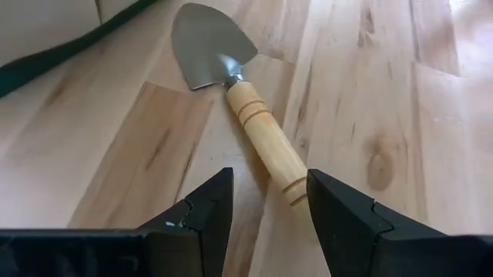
**Looking at the image, how far left or right of the fingertips is the trowel at (243, 100) in millimetres? Count right as positive.**
-13

**If I want the jaws centered on the trowel at (243, 100) vertically in the wrist view, how far up or down do I go in millimetres? Use signs: + is down.**
-28

**Project the fingertip-to-trowel at (243, 100) vector onto the approach axis: how long is it in millimetres?**
48

